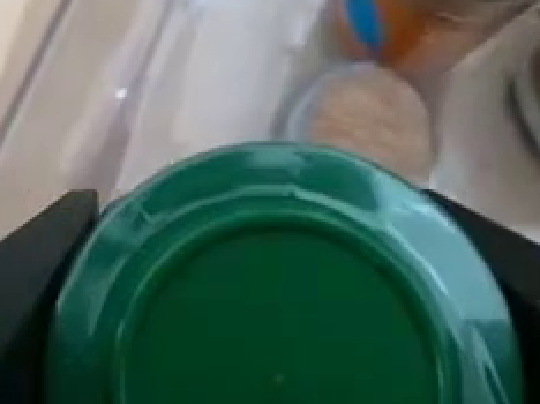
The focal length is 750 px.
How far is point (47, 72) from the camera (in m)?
0.244
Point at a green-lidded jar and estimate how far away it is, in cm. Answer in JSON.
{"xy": [287, 354], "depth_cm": 6.8}
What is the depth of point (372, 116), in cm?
17.8
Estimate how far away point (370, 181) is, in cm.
7.4
